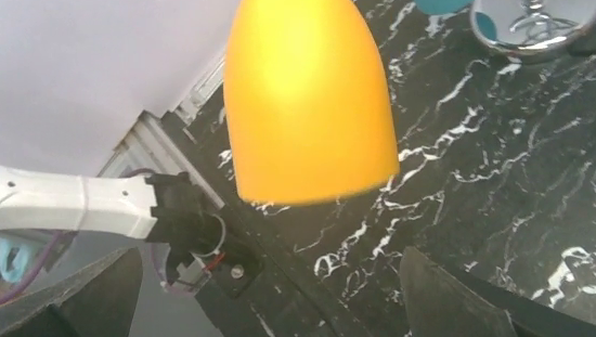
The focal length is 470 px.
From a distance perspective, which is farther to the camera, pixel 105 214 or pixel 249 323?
pixel 249 323

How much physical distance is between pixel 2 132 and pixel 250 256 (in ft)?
1.47

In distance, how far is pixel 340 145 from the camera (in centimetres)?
20.2

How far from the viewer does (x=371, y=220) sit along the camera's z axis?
1.919ft

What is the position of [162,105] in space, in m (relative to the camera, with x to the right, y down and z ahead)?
(-0.258, -0.118, 0.888)

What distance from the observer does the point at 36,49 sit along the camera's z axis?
690 mm

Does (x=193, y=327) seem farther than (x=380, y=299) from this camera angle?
Yes

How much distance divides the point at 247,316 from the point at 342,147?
46.8 centimetres

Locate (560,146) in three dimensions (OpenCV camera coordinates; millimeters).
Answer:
(281, -22, 515)

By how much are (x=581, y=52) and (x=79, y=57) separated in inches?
27.28

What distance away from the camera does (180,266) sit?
694 mm

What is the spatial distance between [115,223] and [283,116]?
0.41 metres

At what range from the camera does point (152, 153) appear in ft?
2.72

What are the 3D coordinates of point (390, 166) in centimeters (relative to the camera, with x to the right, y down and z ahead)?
(4.1, -0.1, 21.4)

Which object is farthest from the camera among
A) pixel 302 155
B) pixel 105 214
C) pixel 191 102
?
pixel 191 102

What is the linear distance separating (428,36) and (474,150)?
7.09 inches

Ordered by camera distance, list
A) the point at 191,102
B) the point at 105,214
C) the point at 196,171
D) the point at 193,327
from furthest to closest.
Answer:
the point at 191,102
the point at 196,171
the point at 193,327
the point at 105,214

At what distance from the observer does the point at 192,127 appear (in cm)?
80.7

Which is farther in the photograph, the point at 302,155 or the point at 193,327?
the point at 193,327

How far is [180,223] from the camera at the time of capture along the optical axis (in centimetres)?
57.2

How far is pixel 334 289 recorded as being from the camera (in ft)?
1.88

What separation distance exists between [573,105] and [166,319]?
1.946 feet

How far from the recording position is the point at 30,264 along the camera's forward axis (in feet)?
2.67
